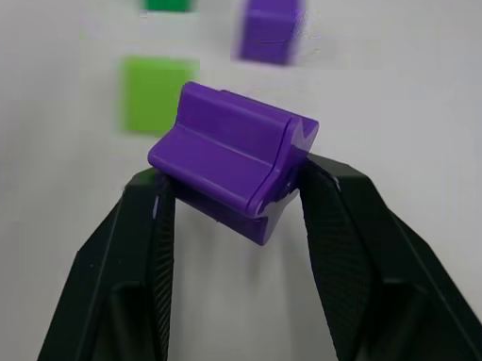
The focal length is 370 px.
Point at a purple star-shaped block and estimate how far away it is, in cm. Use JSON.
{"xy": [230, 156], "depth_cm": 8.5}
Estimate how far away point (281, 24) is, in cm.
18.0
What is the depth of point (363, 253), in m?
0.062
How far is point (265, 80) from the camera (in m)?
0.192
